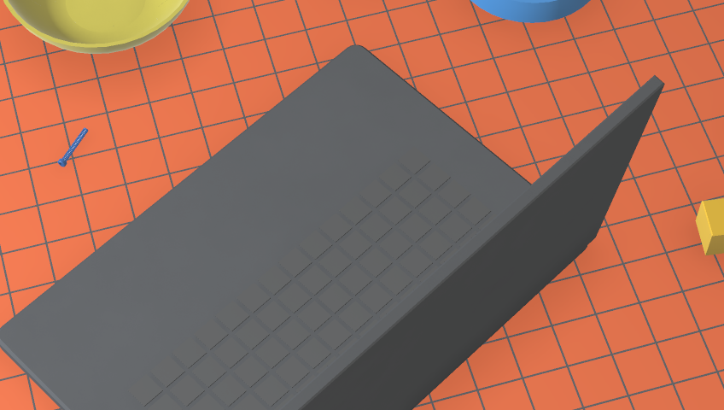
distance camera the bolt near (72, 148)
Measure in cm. 128.0 cm.
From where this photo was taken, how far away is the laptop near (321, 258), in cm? 122.7 cm.
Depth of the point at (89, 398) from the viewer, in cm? 117.4 cm.
